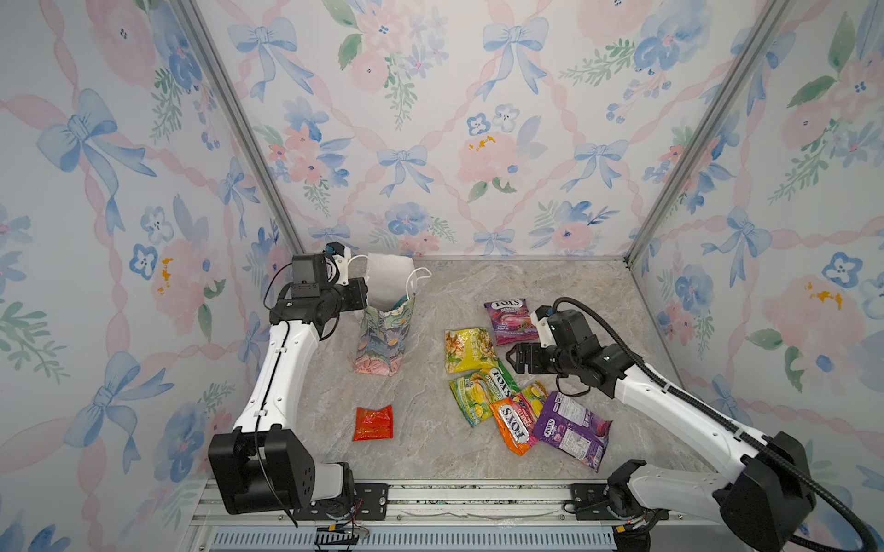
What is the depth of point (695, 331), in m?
0.954
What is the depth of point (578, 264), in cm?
121.9
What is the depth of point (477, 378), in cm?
91.1
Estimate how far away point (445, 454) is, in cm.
82.1
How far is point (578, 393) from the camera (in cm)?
68.1
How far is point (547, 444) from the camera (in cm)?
81.8
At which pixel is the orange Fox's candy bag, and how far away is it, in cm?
(517, 425), 83.9 cm
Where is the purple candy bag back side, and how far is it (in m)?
(563, 424), 0.828 m
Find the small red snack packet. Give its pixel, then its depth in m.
(370, 425), 0.844 m
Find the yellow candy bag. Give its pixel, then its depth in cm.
(467, 349), 96.9 cm
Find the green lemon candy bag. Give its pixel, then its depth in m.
(475, 394), 0.882 m
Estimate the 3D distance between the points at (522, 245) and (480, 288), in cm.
24.0
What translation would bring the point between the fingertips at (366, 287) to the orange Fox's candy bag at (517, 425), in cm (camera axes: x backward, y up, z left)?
-1.6, -33.6, -36.6
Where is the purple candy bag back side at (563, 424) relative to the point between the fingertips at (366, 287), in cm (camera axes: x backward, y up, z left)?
-0.5, -32.9, -47.3
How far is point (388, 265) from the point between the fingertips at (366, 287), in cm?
10.2
